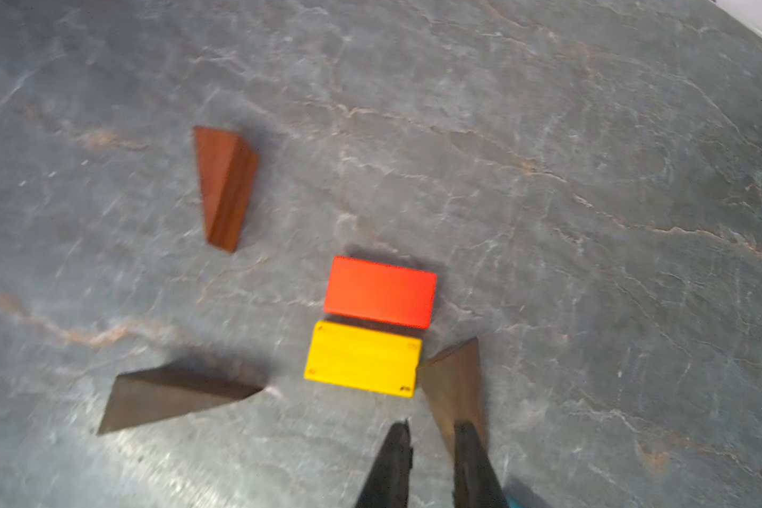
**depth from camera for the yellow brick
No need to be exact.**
193 millimeters

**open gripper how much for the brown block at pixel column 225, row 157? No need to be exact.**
29 millimeters

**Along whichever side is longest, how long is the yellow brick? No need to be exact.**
58 millimeters

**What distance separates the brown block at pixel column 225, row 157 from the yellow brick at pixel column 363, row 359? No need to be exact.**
127 millimeters

